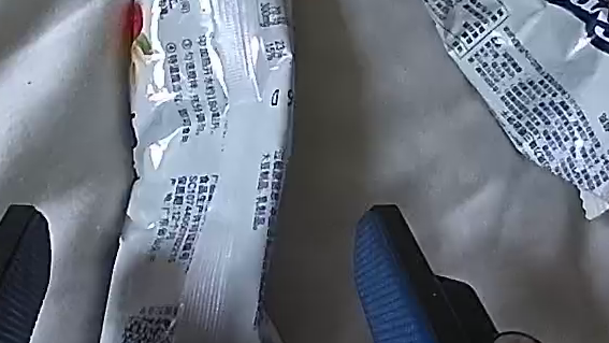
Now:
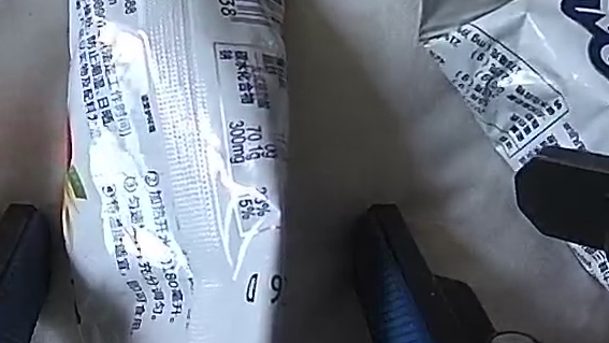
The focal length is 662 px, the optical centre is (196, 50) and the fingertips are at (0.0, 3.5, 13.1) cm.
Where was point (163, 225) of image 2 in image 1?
[209, 70]
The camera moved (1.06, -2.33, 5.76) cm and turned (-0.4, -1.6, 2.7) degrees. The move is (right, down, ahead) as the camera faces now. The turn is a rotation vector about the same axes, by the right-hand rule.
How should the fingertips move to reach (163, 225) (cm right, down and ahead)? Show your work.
Match in image 1: (209, 70)
Lens distortion: small
Corrected for the turn = (209, 70) rotated by (0.4, 1.6, -2.7) degrees = (228, 64)
Shift in y = 64 − 225 = -161 px
Pixels from centre = 64 − 50 = 14 px
Depth = (focal length × move down − pixels from centre × move ahead) ÷ shift = (662 × (-2.33) − 14 × 5.76) ÷ (-161) = (-1542.46 − 80.64) ÷ (-161) = -1623.1 ÷ (-161) = 10.1 cm
Right of the camera = (x − centre x) × depth ÷ focal length = (163 − 196) × 10.1 ÷ 662 = -0.5 cm
Down from the camera = (y − centre y) × depth ÷ focal length = (225 − 50) × 10.1 ÷ 662 = 2.7 cm
From the fingertips = (right, down, depth) − fingertips = (-0.5, 2.7, 10.1) − (0.0, 3.5, 13.1) = (-0.5, -0.8, -3.0) cm
Would closing now pinch that exact spot? maybe
